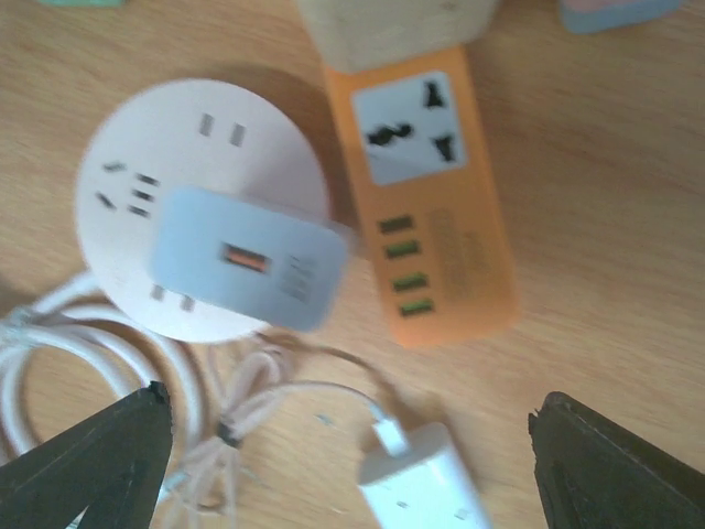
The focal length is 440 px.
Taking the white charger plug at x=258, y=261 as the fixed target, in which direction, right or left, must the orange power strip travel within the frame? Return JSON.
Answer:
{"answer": "left"}
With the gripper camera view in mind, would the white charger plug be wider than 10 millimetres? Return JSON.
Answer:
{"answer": true}
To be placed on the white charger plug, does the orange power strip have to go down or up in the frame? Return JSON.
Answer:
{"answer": "down"}
